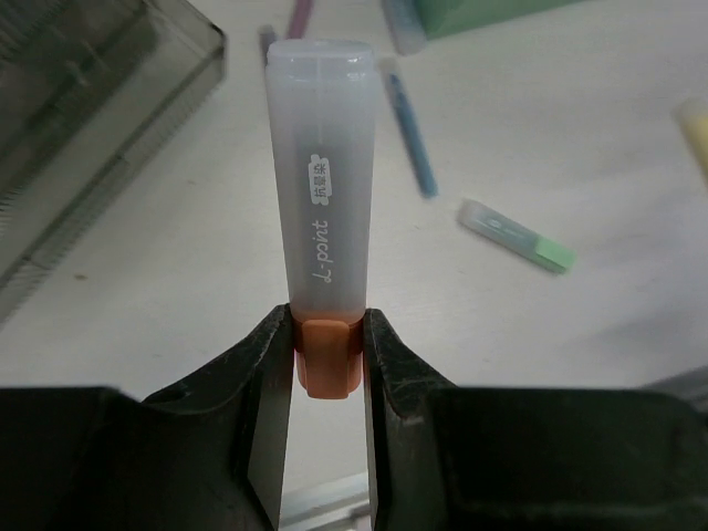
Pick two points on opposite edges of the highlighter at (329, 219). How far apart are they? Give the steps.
True span ≈ 2.4 cm
Endpoints: (281, 219), (370, 219)
Span in pixels = 370 - 281 = 89 px
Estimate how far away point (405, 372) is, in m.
0.089
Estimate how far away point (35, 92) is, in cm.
28.4
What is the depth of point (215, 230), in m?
0.334
